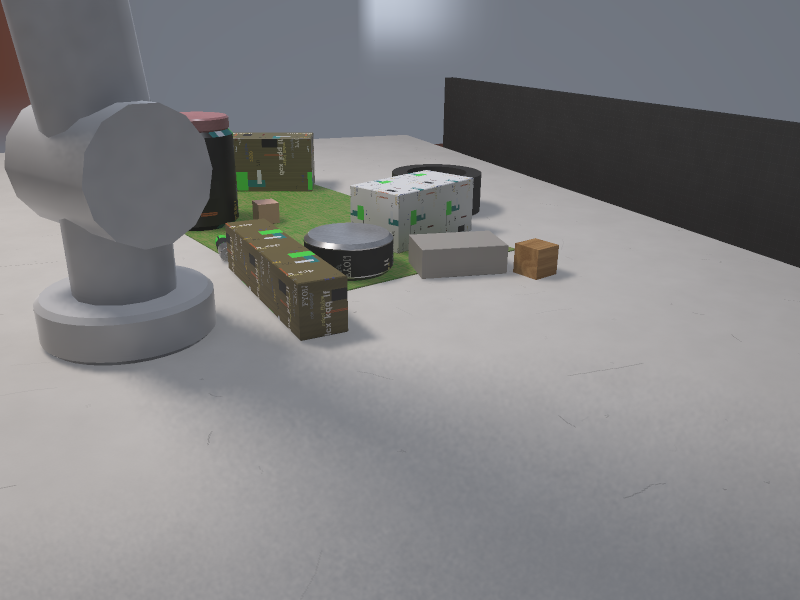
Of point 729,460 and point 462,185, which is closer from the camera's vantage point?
point 729,460

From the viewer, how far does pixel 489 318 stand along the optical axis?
560mm

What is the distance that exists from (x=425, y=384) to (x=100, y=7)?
306mm

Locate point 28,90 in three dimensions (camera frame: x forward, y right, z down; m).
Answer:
(0.442, -0.236, -0.133)

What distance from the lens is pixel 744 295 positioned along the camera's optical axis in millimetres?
616

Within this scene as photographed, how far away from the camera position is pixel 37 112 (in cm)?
44.4

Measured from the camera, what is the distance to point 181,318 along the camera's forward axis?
48.6 cm

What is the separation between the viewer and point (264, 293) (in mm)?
574

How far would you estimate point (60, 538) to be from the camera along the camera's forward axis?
1.026 feet

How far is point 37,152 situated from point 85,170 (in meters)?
0.058

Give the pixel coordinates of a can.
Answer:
[353,248]

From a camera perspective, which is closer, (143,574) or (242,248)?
(143,574)

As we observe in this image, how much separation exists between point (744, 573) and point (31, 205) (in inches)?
19.12

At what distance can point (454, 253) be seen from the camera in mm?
643

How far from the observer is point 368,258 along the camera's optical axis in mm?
631

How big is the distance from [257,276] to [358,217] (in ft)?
0.619

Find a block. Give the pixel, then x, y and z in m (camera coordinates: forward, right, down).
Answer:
(457,254), at (0.644, 0.053, -0.042)

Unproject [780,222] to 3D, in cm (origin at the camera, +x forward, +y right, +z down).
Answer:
(81.8, 44.7, -9.1)

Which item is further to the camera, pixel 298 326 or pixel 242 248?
pixel 242 248
